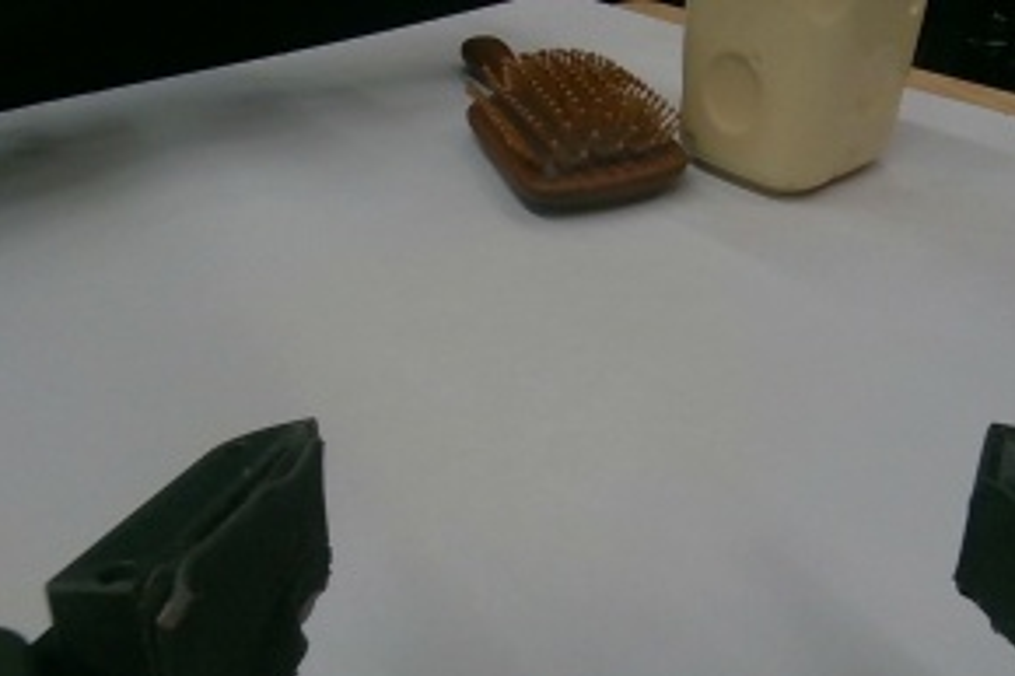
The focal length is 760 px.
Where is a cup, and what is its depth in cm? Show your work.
Pixel: (796, 78)
Opposite edges: (684, 98), (901, 98)
Size in the image = 901 - 684 = 217 px
Real size ≈ 9.5 cm
Distance from the camera = focal length · real size / size in the image = 760 · 9.5 / 217 = 33.3 cm
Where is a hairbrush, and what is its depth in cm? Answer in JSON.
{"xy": [579, 131], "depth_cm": 33.7}
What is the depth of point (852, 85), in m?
0.31
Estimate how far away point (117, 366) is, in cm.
26.8
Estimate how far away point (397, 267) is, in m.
0.31
